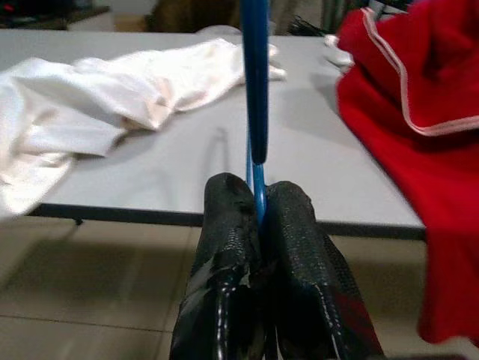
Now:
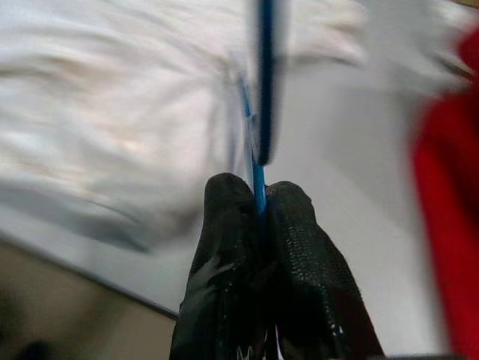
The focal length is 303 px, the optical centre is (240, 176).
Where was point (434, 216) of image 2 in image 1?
[367, 133]
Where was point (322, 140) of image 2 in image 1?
[279, 118]
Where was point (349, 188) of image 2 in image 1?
[308, 135]
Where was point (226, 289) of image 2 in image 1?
on the gripper
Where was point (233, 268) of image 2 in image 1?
on the gripper
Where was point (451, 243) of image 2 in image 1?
[383, 140]
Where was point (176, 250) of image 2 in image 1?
hidden
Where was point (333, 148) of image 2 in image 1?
[289, 120]
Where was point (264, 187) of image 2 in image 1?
on the gripper
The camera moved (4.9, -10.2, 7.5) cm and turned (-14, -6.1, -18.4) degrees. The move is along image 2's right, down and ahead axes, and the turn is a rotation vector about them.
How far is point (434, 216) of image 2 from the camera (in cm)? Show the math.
Match in image 1: (367, 133)
Lens distortion: small
With the camera's turn undone = (367, 133) rotated by (14, 6.1, 18.4) degrees = (435, 104)
Disparity in y = 104 - 216 = -112 px
Pixels from centre = 104 - 176 = -72 px
Depth = (focal length * move down - pixels from centre * move ahead) / disparity = (303 * (-10.2) - (-72) * 7.5) / (-112) = (-3090.6 - (-540)) / (-112) = -2550.6 / (-112) = 22.8 cm
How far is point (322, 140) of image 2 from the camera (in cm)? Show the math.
Match in image 1: (279, 118)
Lens distortion: small
With the camera's turn undone = (279, 118) rotated by (14, 6.1, 18.4) degrees = (347, 58)
Disparity in y = 58 - 140 = -82 px
Pixels from centre = 58 - 176 = -118 px
Depth = (focal length * move down - pixels from centre * move ahead) / disparity = (303 * (-10.2) - (-118) * 7.5) / (-82) = (-3090.6 - (-885)) / (-82) = -2205.6 / (-82) = 26.9 cm
